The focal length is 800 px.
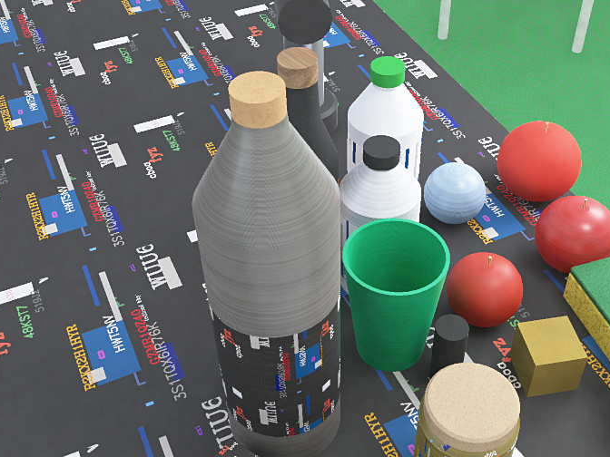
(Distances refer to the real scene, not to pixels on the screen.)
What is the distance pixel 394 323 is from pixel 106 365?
249 millimetres

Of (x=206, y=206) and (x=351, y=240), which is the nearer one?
(x=206, y=206)

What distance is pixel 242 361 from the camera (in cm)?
52.7

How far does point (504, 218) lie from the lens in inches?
31.32

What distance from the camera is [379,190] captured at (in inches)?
25.35

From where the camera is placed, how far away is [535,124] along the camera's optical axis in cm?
78.3

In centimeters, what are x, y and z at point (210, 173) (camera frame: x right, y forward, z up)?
(-5.4, 45.8, 3.1)

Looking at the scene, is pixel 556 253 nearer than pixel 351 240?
No

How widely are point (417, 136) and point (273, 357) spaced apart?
0.944ft

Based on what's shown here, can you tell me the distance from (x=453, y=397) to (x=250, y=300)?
153 mm

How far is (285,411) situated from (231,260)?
0.150 meters

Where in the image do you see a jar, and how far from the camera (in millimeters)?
(467,413), 515 millimeters

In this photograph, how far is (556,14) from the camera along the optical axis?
2391 mm

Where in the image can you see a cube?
[547, 356]

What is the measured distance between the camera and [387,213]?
25.45 inches

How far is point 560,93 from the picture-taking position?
6.887ft

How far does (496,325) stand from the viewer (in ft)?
2.225

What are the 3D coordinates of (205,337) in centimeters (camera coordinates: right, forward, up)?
(-8.6, 70.0, -9.5)
